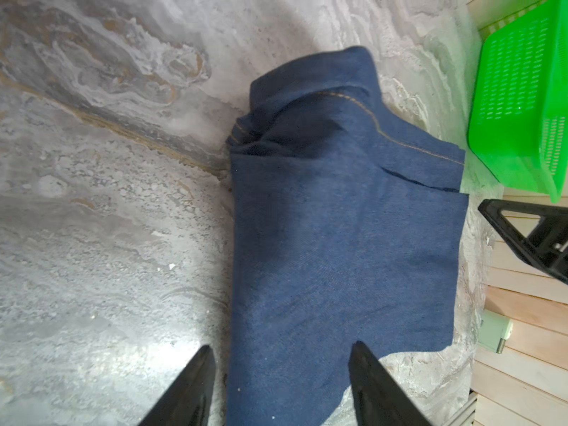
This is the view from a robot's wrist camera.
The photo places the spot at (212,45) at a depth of 15.8 cm.
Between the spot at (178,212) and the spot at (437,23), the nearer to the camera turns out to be the spot at (178,212).
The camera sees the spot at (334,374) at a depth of 20.4 cm.
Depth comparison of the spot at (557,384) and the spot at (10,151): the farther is the spot at (557,384).
